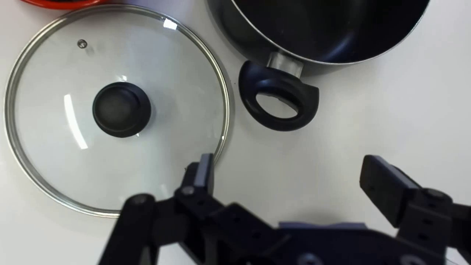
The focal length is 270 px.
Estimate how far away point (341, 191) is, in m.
0.387
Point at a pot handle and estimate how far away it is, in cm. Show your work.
Position in the image: (279, 97)
Endpoints: (238, 85), (315, 114)
Apparent size = sqrt((315 - 238)^2 + (114 - 85)^2) = 82 px
Real size ≈ 7.6 cm
Depth = focal length * real size / apparent size = 270 * 7.6 / 82 = 25.0 cm
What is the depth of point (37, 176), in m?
0.307
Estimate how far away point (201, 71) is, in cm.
34.1
